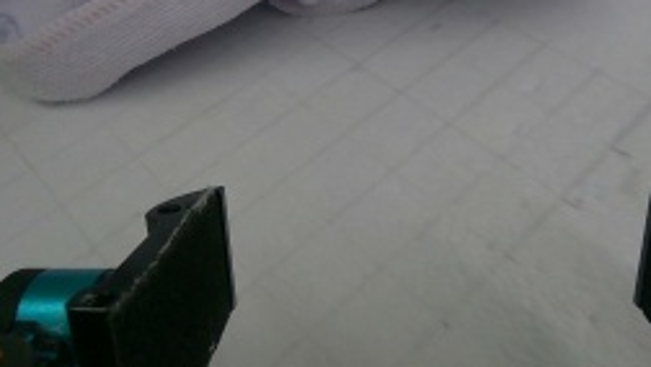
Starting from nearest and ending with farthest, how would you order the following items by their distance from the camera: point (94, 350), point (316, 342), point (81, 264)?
point (94, 350)
point (316, 342)
point (81, 264)

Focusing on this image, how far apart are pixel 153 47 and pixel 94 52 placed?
17mm

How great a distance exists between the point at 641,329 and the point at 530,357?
2.6 centimetres

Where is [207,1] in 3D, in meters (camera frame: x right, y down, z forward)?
(-0.035, -0.055, 0.174)

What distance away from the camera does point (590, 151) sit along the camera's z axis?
0.491ft

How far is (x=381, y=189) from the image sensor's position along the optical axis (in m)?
0.15

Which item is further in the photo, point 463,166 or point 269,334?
point 463,166

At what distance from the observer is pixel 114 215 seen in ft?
0.52

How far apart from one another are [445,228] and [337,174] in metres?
0.03

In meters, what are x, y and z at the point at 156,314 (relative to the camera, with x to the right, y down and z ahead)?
(-0.022, 0.017, 0.075)

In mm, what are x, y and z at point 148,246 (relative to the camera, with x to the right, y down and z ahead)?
(-24, 9, 81)

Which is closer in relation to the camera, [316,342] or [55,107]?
[316,342]

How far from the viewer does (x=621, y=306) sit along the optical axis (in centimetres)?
12.2

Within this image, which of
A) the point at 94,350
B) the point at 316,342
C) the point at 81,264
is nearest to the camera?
the point at 94,350

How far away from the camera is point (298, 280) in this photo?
0.14m

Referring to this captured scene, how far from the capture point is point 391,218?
145 millimetres

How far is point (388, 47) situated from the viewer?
0.19m

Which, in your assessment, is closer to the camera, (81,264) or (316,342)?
(316,342)

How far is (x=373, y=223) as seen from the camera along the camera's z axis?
0.14 metres

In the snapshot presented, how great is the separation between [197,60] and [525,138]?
0.11m

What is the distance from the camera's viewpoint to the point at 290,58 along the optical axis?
0.621 feet

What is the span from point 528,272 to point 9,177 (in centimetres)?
14.8
